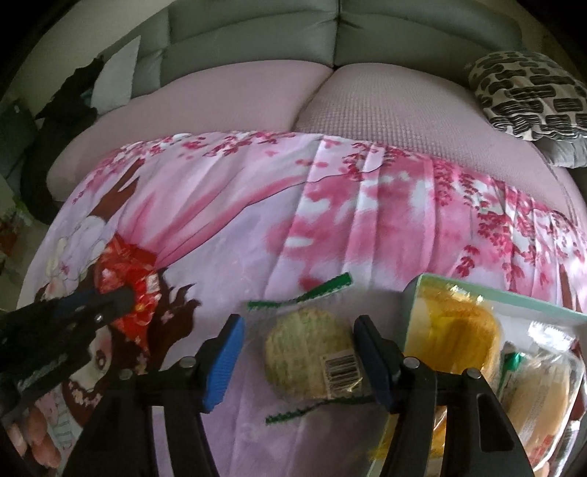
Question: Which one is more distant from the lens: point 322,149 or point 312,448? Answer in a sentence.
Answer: For point 322,149 versus point 312,448, the deeper object is point 322,149.

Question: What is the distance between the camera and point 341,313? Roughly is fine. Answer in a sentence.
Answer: The distance between the camera and point 341,313 comes out to 14 cm.

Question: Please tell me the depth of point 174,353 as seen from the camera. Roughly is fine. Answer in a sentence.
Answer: The image puts point 174,353 at a depth of 13 cm.

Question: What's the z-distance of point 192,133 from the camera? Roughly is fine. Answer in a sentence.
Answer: Measured from the camera, point 192,133 is 30 cm away.

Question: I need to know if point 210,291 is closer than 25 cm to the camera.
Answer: yes

